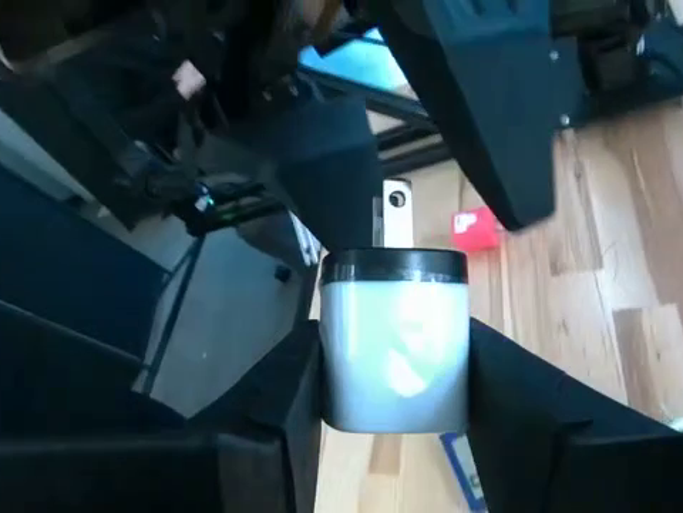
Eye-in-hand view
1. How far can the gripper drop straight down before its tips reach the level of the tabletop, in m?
0.30 m
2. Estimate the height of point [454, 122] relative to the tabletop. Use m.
0.33 m
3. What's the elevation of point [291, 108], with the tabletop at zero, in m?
0.32 m
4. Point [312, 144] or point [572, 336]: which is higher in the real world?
point [312, 144]
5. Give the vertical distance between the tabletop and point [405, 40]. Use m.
0.35 m
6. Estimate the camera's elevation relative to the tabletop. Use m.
0.39 m
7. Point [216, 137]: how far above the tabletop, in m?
0.33 m
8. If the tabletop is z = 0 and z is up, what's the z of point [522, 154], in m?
0.32 m
